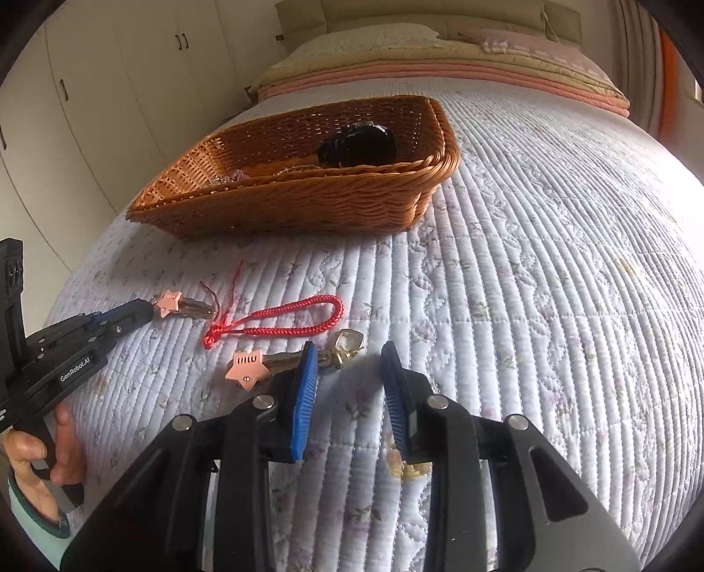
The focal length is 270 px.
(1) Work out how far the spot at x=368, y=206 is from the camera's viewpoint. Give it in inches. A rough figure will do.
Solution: Looks like 6 in.
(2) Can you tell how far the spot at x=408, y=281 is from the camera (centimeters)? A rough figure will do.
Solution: 16 cm, roughly.
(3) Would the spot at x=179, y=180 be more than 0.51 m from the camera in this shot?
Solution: No
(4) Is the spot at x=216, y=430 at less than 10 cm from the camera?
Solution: Yes
